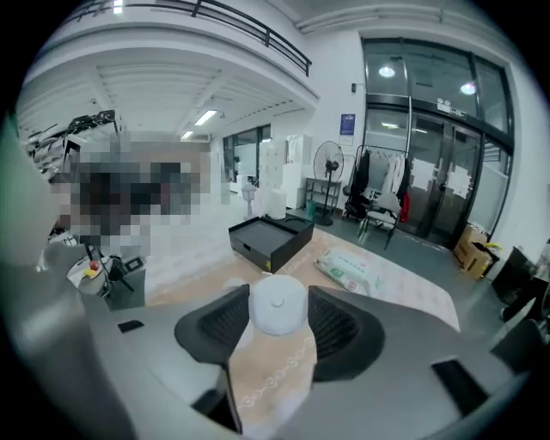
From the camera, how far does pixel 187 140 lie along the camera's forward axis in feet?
13.75

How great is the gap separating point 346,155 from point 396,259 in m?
2.13

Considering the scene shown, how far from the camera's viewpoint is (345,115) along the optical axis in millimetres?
2026

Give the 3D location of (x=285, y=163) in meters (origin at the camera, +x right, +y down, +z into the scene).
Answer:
(0.160, -1.427, 2.955)

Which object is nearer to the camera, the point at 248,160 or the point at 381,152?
the point at 381,152

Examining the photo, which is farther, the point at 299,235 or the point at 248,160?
the point at 248,160

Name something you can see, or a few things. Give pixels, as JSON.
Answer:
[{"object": "tape measure", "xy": [277, 305]}]

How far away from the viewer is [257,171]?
4.50 metres

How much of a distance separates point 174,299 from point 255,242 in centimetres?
27.8

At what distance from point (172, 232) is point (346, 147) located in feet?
9.95

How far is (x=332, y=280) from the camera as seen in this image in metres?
0.34

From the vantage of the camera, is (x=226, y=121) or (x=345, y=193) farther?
(x=226, y=121)

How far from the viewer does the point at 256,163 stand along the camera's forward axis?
4391mm

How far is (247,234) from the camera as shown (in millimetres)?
436

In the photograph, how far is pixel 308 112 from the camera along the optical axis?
8.021 ft

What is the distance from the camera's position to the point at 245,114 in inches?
132.75

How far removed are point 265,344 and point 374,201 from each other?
93.51 inches

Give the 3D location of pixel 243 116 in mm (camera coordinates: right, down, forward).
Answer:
(-1170, -3525, 3506)
